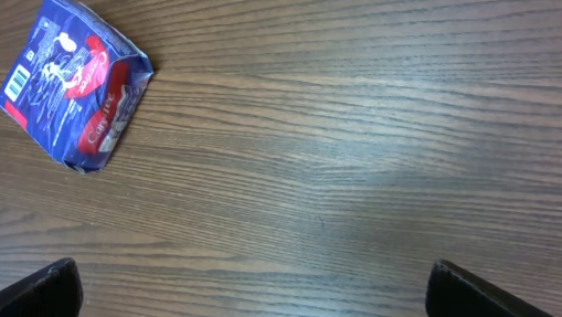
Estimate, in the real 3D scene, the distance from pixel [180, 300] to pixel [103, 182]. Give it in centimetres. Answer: approx. 14.5 cm
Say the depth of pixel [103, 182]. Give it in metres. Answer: approx. 0.362 m
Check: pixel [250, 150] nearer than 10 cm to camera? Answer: no
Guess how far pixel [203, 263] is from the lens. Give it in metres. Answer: approx. 0.332 m
